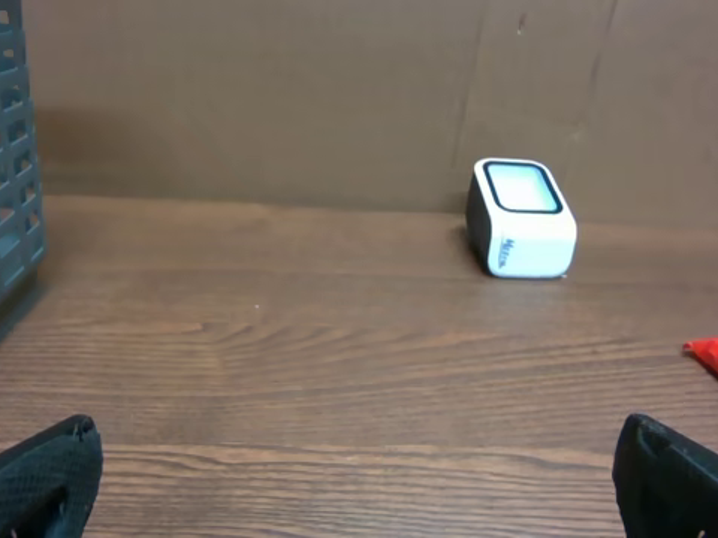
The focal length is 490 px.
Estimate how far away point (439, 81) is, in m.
0.562
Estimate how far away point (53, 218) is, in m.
0.538
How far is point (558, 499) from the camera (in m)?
0.277
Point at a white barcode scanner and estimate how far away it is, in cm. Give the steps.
Position in the image: (522, 229)
Endpoints: (467, 218), (573, 218)
Size in pixels = 573 - 467 = 106 px
Actual size ≈ 10.9 cm
Distance from the camera = focal length * actual size / size in pixels = 490 * 10.9 / 106 = 50.4 cm
